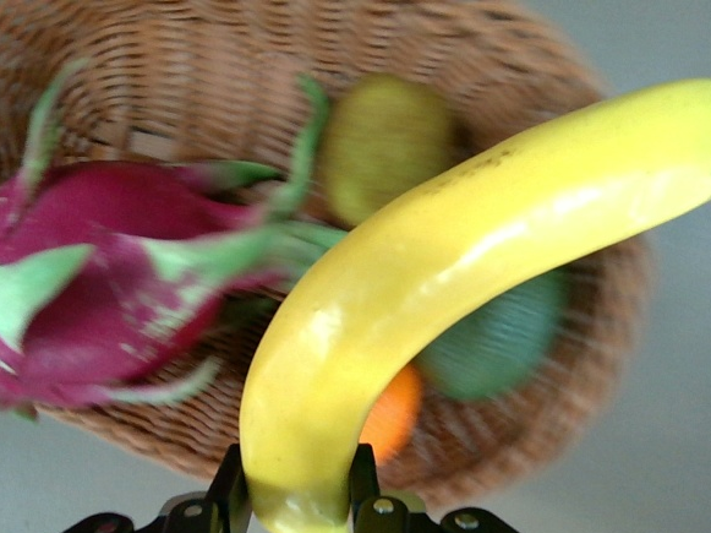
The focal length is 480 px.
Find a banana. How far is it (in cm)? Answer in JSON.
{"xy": [452, 270], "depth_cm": 10.9}
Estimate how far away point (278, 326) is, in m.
0.125
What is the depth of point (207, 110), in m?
0.245
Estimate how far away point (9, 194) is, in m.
0.176
